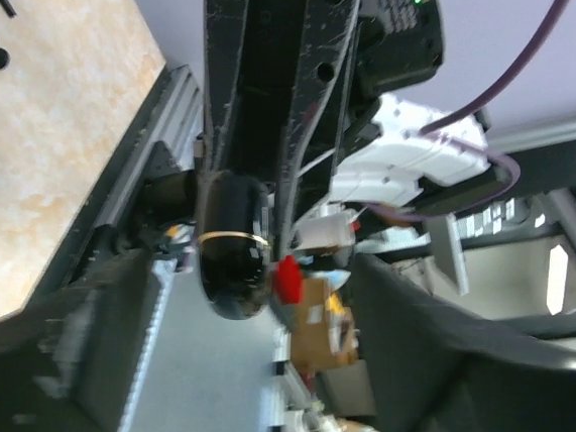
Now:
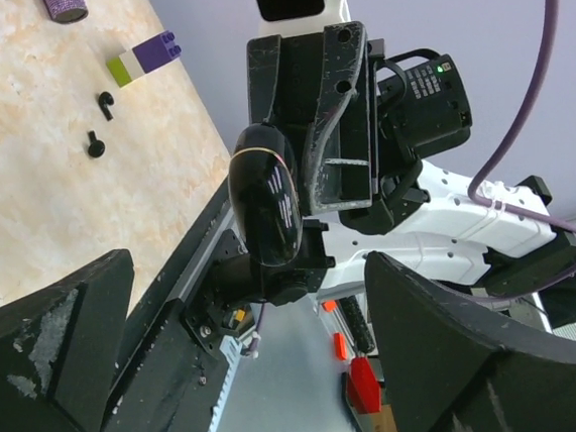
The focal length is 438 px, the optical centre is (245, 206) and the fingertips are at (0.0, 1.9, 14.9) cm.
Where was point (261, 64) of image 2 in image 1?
[224, 11]
